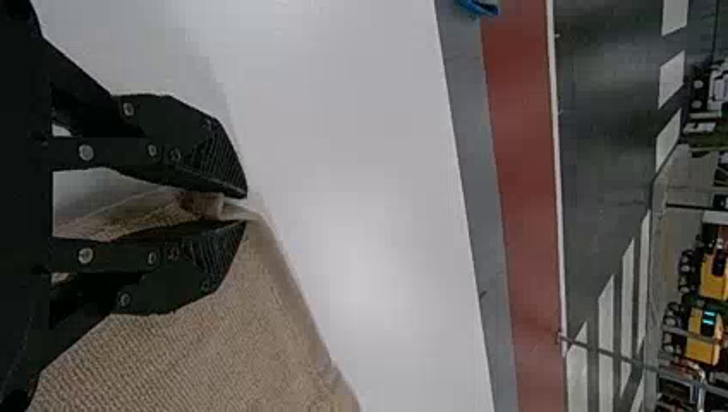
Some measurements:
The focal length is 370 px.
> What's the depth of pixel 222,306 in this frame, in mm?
201 mm.
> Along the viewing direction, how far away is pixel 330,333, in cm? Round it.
26 cm.
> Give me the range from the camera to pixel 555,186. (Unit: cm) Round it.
270 cm.
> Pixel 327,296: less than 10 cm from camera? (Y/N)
N.
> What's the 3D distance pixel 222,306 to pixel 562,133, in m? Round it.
2.96 m.
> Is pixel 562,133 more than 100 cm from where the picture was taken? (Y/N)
Y.
